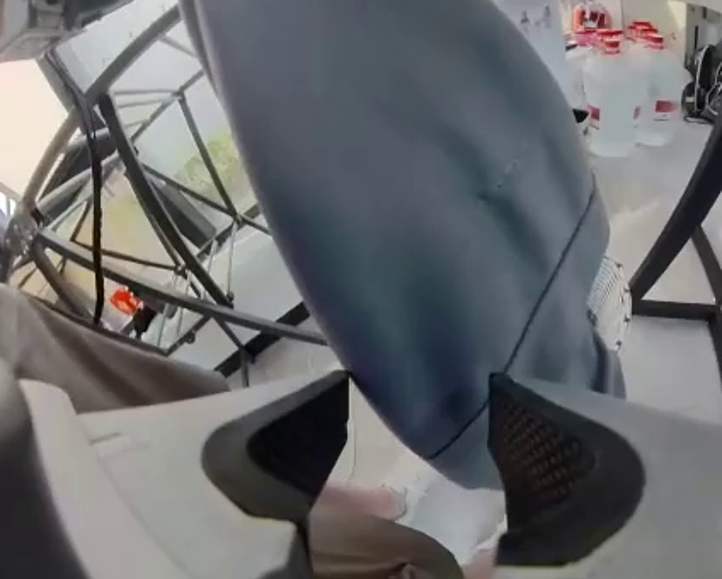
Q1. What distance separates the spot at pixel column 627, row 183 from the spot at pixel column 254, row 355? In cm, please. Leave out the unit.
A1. 177.3

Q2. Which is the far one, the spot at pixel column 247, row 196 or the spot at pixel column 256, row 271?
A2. spot at pixel column 247, row 196

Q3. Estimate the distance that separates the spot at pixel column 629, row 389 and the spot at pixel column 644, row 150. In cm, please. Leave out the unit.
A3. 108.6

